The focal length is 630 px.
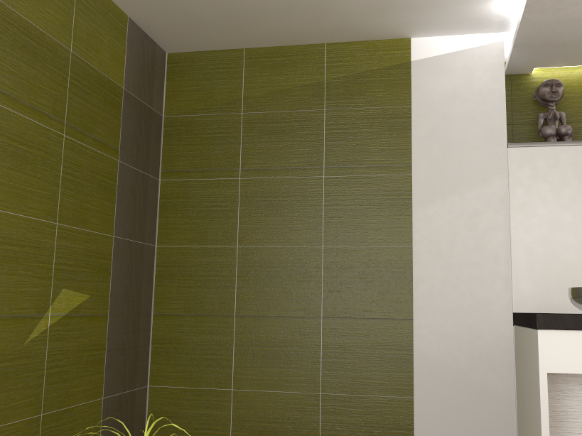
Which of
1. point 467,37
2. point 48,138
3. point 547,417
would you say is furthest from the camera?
point 467,37

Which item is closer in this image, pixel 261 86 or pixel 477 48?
pixel 477 48

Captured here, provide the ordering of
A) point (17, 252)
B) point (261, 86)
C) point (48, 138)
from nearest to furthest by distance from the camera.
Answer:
point (17, 252) → point (48, 138) → point (261, 86)

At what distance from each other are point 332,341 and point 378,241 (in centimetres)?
63

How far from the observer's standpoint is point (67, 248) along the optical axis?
9.80ft

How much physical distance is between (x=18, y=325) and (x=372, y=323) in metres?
1.84

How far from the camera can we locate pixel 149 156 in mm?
3837

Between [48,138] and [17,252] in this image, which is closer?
[17,252]

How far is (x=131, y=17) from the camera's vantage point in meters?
3.60

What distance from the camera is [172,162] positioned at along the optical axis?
3.98 meters

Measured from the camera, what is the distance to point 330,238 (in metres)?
3.69

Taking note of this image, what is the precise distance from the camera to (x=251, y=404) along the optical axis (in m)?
3.65

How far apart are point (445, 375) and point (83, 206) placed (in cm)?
210

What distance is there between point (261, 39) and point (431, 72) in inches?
41.4

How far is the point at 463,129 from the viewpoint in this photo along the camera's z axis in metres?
3.61

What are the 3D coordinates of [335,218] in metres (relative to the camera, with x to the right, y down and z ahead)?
(0.26, 0.00, 3.70)

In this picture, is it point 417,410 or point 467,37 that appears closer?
point 417,410

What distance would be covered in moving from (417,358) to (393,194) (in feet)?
3.08

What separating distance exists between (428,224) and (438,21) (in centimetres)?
115

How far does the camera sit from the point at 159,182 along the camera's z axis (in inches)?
157

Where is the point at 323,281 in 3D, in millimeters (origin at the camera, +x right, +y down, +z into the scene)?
(190, 369, 3661)

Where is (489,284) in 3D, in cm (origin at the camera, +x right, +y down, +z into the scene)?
(110, 37, 346)

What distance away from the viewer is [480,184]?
3.54 meters
